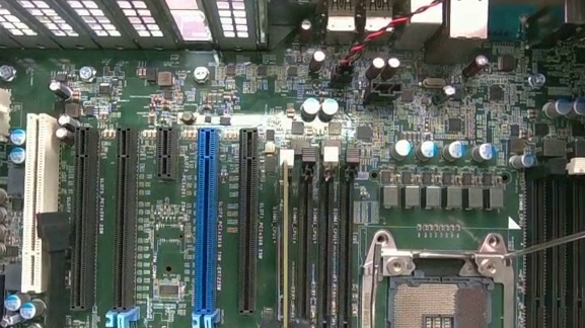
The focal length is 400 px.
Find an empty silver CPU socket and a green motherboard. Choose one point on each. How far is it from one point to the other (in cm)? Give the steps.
Empty silver CPU socket: at (441, 319), depth ≈ 19.8 cm
Green motherboard: at (146, 95), depth ≈ 20.4 cm
Gap across the image ≈ 18.7 cm
Depth gap = 20.4 − 19.8 = 0.6 cm
Distance = √(gap across the image² + depth gap²) = √(18.7² + 0.6²) = 18.7 cm
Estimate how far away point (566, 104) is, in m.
0.194
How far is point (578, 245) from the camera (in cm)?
19.6
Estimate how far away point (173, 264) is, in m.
0.202
